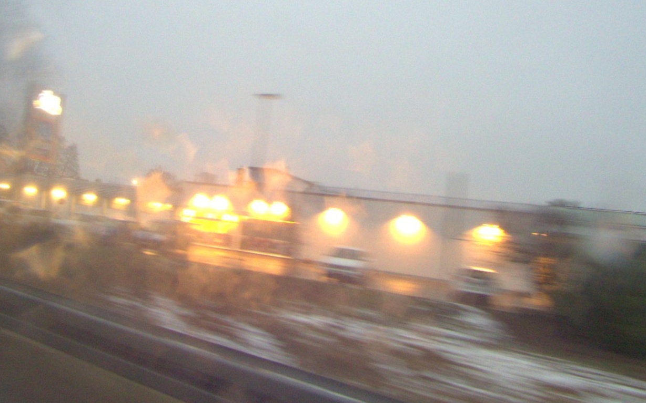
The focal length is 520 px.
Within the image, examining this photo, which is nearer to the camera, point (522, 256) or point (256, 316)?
point (256, 316)

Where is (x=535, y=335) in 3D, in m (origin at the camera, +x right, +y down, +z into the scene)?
(7.70, 4.71, 19.37)

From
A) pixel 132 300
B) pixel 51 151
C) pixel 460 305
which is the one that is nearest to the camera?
pixel 132 300

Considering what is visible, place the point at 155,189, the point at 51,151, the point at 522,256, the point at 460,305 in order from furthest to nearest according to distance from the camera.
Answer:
the point at 155,189
the point at 51,151
the point at 460,305
the point at 522,256

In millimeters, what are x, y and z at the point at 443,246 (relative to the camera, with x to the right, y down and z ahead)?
(7459, 2737, 32914)

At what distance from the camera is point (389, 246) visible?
1342 inches

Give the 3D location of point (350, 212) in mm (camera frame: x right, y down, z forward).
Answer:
(1770, 697, 35156)

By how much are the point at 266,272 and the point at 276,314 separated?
7404mm

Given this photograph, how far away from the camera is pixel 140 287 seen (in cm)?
1714

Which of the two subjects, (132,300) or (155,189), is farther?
(155,189)

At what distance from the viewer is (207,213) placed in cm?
3905

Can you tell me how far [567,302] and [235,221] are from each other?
23071mm

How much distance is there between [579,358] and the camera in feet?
53.4

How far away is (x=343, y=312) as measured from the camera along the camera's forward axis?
713 inches

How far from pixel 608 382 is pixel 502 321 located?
6.77 meters

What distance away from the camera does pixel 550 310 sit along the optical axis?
21992mm

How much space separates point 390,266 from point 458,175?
1463cm

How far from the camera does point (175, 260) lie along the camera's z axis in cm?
2476

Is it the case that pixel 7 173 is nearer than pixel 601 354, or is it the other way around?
pixel 7 173

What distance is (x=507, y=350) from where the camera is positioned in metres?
15.7

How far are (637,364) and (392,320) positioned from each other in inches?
298

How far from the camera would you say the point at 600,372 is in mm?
14602

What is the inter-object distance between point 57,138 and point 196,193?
11930 mm
